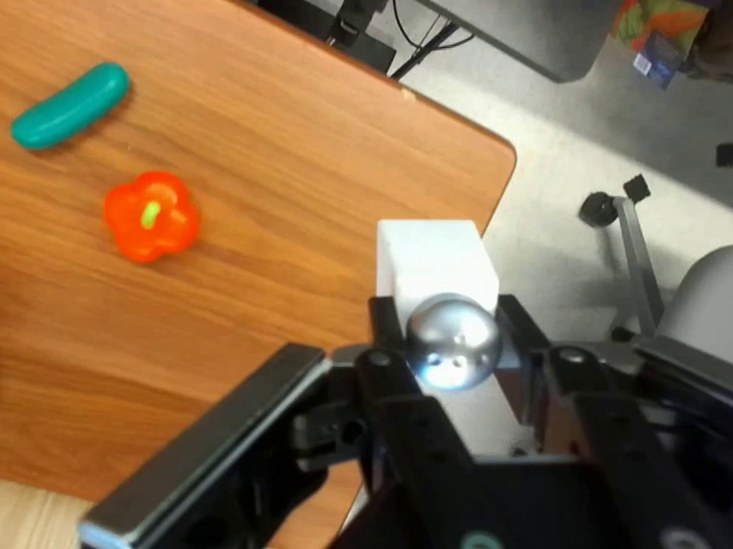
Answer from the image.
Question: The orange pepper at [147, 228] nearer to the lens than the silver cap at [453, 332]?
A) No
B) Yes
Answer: A

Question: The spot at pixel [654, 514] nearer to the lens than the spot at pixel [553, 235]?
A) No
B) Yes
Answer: B

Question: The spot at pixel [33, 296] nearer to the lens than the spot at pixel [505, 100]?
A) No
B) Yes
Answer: B

